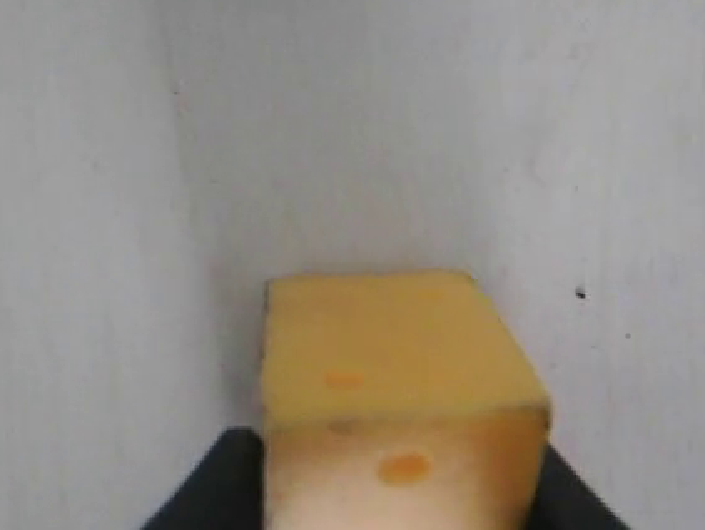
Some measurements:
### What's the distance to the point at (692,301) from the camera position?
14.4 cm.

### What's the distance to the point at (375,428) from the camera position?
8.9 cm.

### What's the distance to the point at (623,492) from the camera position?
14.1 cm.

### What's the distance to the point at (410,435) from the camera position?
9.0 cm.

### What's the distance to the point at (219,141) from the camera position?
13.7 cm.

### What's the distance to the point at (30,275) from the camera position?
13.3 cm.

